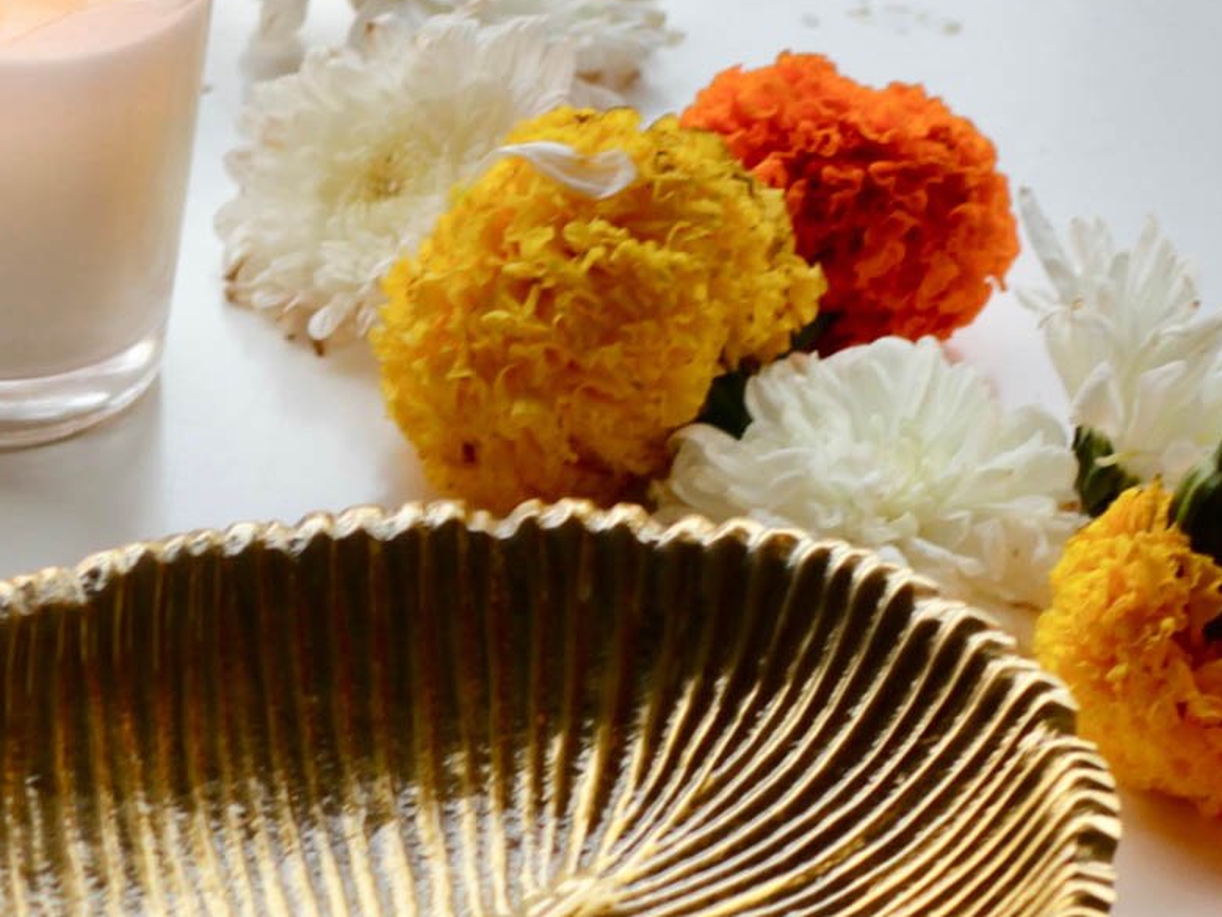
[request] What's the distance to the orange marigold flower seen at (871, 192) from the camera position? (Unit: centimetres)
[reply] 62.7
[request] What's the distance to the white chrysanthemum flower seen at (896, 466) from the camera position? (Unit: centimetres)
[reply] 58.2
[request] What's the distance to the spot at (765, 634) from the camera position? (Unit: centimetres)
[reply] 55.3
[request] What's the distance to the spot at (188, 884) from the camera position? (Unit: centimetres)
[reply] 52.7
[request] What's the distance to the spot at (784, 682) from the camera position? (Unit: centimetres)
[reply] 55.1
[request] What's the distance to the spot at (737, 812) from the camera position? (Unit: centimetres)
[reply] 54.1
